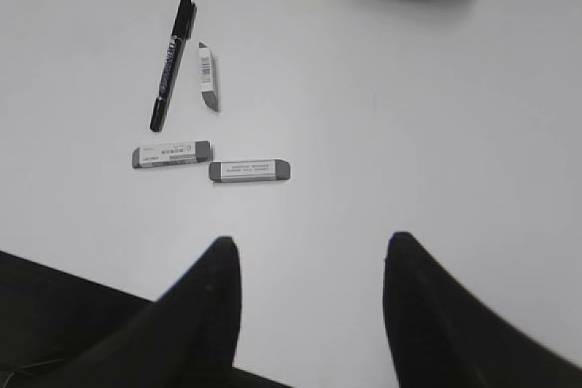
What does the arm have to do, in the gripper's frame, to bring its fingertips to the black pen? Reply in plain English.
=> Move 11.4 cm left, 0.7 cm up and 36.2 cm forward.
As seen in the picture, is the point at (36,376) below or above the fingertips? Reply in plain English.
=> The point at (36,376) appears below the fingertips in the picture.
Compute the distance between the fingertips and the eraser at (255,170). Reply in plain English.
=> roughly 27.7 cm
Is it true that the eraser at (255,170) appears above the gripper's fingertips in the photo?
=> Yes.
